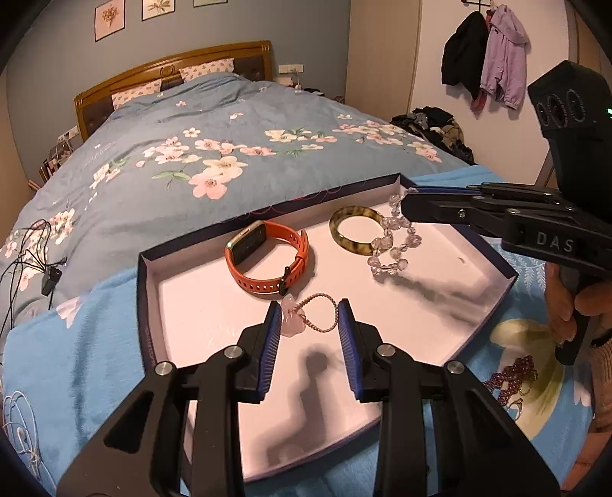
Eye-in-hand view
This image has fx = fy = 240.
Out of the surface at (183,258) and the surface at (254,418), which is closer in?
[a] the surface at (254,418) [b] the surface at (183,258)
[a]
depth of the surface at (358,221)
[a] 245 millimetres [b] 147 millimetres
[a]
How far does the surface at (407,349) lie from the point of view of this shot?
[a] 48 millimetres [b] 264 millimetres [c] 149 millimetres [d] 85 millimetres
[c]
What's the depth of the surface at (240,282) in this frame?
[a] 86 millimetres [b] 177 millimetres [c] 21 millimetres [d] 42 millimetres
[b]
